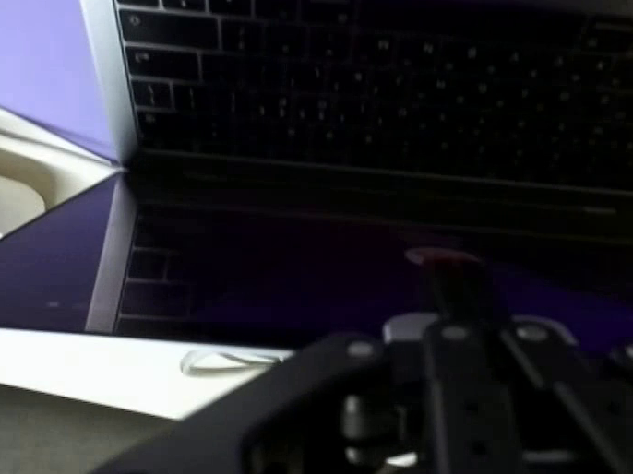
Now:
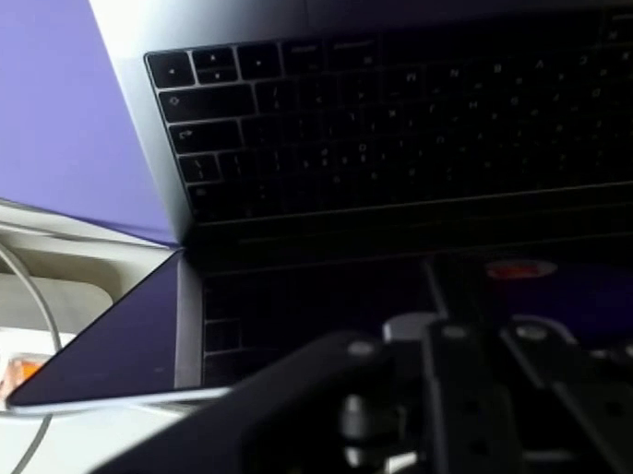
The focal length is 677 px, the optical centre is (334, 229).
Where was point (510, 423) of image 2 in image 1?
on the gripper
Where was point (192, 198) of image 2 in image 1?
[140, 122]
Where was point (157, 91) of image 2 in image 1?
[117, 7]
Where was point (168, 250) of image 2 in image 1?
[109, 167]
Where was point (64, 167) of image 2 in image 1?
[10, 61]
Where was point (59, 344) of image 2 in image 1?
out of view
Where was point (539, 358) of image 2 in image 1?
on the gripper
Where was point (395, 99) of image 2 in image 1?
[363, 61]
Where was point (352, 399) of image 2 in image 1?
on the gripper
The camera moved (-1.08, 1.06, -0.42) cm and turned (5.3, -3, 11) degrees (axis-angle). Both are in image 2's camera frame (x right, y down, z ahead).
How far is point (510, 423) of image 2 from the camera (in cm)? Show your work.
In image 1: it moves with the camera, so can't triangulate
Depth ≈ 9.4 cm
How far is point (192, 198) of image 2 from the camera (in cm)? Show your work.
In image 1: (140, 122)
Lens distortion: small
Without the rotation = (140, 122) rotated by (-5.3, 3, -11) degrees = (169, 221)
Disparity in x = 169 − 192 = -23 px
Pixels from centre = 169 − 334 = -165 px
Depth = (focal length × move right − pixels from centre × move ahead) / disparity = (677 × (-1.08) − (-165) × (-0.42)) / (-23) = (-731.16 − 69.3) / (-23) = -800.46 / (-23) = 34.8 cm
